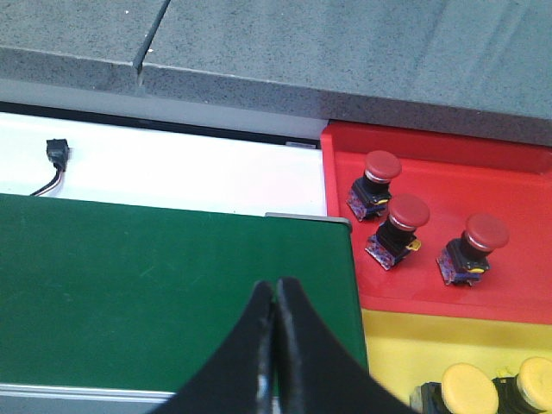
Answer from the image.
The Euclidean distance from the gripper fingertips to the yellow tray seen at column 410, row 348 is 305 mm.
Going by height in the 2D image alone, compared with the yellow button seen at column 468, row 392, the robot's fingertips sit higher.
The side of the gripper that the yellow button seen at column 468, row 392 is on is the right.
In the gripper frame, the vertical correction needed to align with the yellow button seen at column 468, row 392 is 149 mm down.
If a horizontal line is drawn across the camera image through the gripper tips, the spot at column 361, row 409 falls below it.
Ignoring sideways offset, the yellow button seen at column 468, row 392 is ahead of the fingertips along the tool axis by 123 mm.
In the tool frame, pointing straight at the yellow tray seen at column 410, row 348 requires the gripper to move down.
